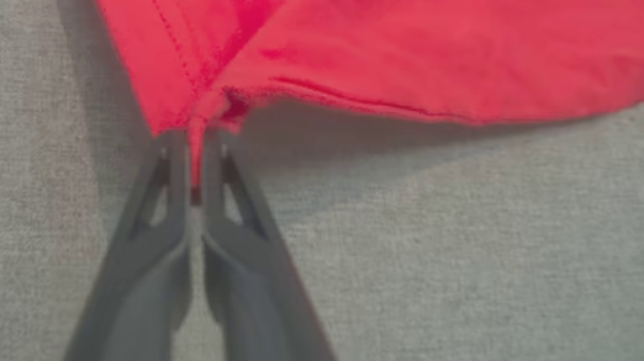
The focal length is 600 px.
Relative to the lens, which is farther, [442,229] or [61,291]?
[442,229]

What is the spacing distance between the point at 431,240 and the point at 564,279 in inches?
1.79

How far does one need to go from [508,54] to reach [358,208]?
0.241 feet

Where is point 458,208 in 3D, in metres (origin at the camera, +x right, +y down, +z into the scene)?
(0.040, 0.008, 0.194)

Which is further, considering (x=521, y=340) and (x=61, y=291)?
(x=521, y=340)

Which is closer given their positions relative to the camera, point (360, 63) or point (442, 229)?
point (360, 63)

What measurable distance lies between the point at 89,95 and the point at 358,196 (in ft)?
0.268

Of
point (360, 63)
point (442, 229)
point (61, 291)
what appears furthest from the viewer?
point (442, 229)

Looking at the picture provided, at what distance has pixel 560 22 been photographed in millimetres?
222

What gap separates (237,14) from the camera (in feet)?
0.570

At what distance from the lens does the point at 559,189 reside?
21.1 centimetres

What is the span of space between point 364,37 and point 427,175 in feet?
0.150

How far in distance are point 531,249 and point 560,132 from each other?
0.141ft

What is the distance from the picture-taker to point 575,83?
0.215 meters

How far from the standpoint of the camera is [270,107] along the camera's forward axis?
0.177 m

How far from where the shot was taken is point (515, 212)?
0.202 m

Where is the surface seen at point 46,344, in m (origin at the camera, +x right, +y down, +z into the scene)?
(-0.065, 0.040, 0.142)

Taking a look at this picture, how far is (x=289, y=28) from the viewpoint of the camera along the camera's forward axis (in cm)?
16.1

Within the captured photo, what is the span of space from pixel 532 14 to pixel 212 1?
0.371ft

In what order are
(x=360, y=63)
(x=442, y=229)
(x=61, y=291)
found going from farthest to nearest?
(x=442, y=229)
(x=360, y=63)
(x=61, y=291)

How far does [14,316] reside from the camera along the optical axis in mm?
140

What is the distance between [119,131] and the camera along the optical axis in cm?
15.9

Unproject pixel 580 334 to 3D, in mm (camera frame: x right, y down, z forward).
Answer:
(75, 45, 203)
